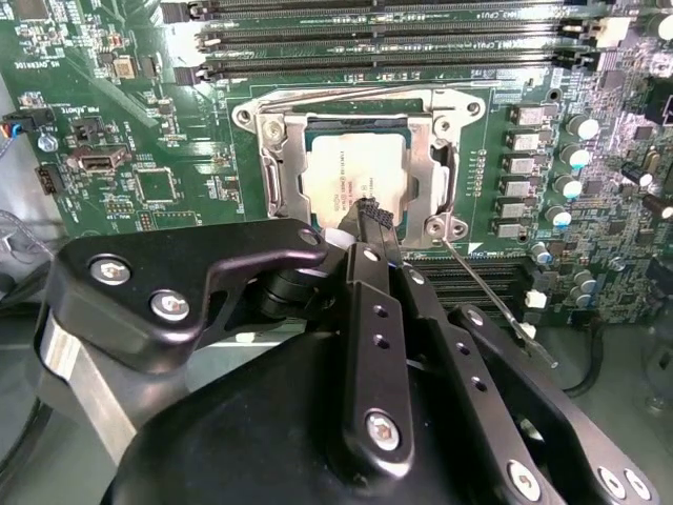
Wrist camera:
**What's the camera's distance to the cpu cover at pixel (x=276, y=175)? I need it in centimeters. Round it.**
18 cm

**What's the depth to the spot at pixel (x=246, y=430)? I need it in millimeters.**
62 mm

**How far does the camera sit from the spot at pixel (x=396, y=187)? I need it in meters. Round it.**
0.18 m

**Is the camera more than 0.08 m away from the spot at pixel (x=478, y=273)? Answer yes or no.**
yes

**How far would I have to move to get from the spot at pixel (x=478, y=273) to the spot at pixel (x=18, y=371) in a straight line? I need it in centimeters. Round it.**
25 cm

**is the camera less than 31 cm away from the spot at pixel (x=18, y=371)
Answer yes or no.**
yes

